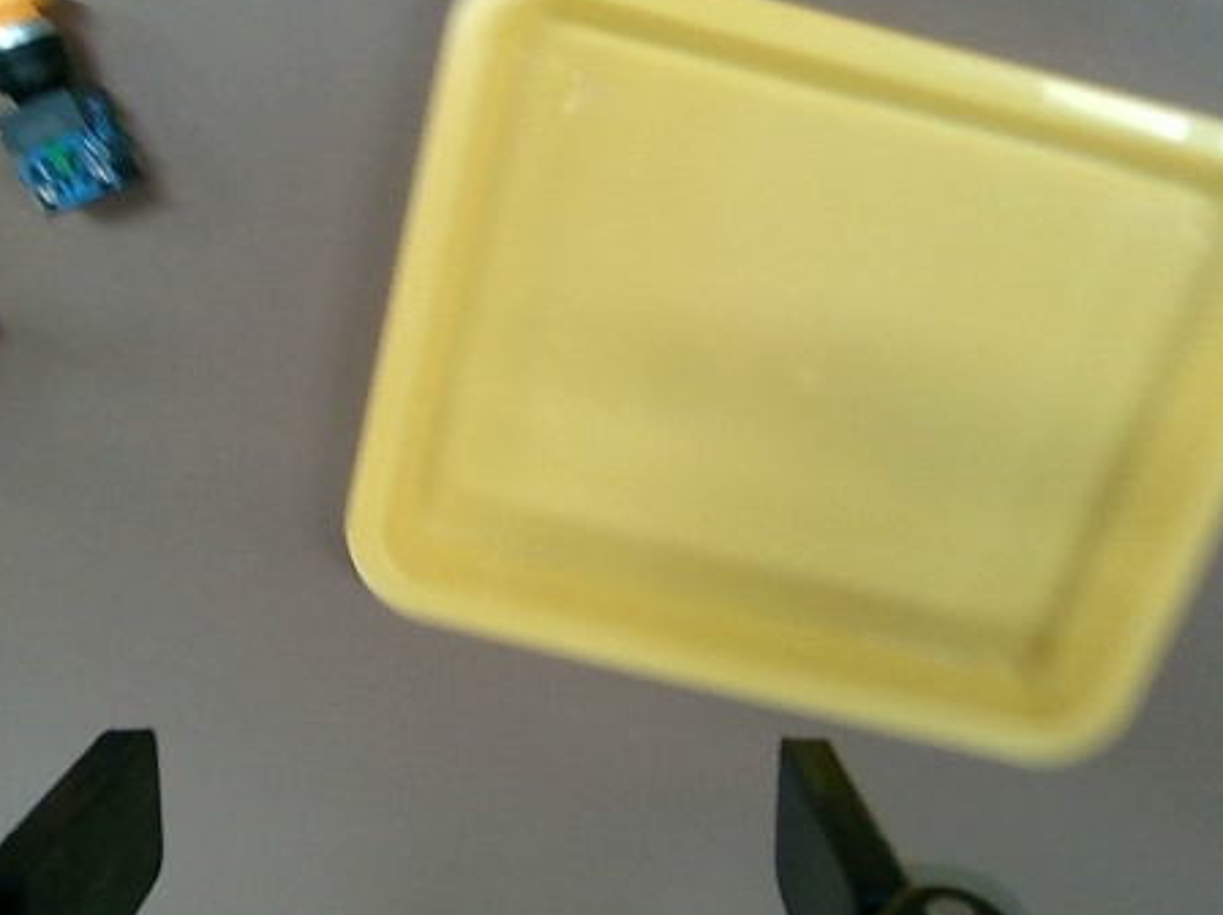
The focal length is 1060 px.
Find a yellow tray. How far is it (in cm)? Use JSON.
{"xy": [843, 349], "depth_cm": 42.3}
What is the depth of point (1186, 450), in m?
0.414
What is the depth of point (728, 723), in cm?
47.7
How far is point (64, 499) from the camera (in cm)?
46.0
